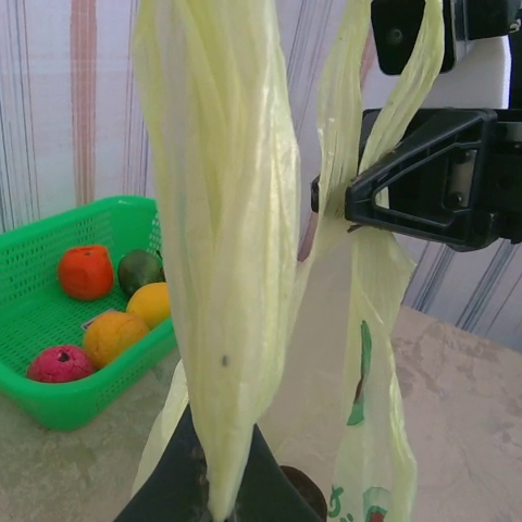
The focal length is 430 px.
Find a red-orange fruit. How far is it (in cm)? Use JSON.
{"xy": [85, 272], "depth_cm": 55.2}
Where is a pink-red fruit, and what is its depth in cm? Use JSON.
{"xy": [61, 363], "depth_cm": 40.1}
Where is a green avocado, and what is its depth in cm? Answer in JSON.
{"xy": [137, 270], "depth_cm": 57.6}
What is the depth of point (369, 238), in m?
0.212
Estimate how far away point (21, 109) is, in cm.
51.2
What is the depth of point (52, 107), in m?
0.548
